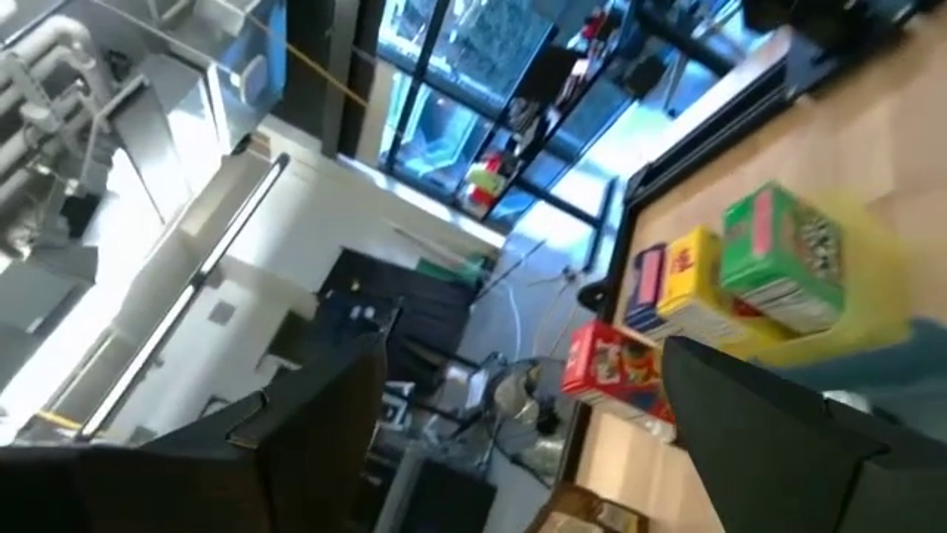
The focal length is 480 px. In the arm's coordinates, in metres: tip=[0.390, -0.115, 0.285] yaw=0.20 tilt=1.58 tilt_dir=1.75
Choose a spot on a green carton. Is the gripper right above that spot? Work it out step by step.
Green carton: at (780, 268)
Going straight down, the gripper lands: below the image
Offset right in the image ≈ 0.059 m
Offset up in the image ≈ 0.187 m
Image right, in the arm's axes = (cos(yaw), sin(yaw)) = (cos(0.20), sin(0.20)) = (0.980, 0.199)
Image up, in the arm's axes = (-sin(yaw), cos(yaw)) = (-0.199, 0.980)
Move = offset right · image right + offset up · image up = 0.059 · (0.980, 0.199) + 0.187 · (-0.199, 0.980) = (0.021, 0.195) m
New position = tip + move = (0.390, -0.115) + (0.021, 0.195) = (0.411, 0.080) m
Length of the move = √(0.021² + 0.195²) = 0.196 m
Lined up (within 0.02 m)? 0.196 ≥ 0.02, so no
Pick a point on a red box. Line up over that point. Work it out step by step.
Red box: at (613, 367)
Going straight down, the gripper lands: below the image
Offset right in the image ≈ -0.097 m
Offset up in the image ≈ 0.321 m
Image right, in the arm's axes = (cos(yaw), sin(yaw)) = (cos(0.20), sin(0.20)) = (0.980, 0.199)
Image up, in the arm's axes = (-sin(yaw), cos(yaw)) = (-0.199, 0.980)
Move = offset right · image right + offset up · image up = -0.097 · (0.980, 0.199) + 0.321 · (-0.199, 0.980) = (-0.159, 0.295) m
New position = tip + move = (0.390, -0.115) + (-0.159, 0.295) = (0.231, 0.180) m
Length of the move = √((-0.159)² + 0.295²) = 0.335 m
Lined up already (within 0.02 m)? 0.335 ≥ 0.02, so no
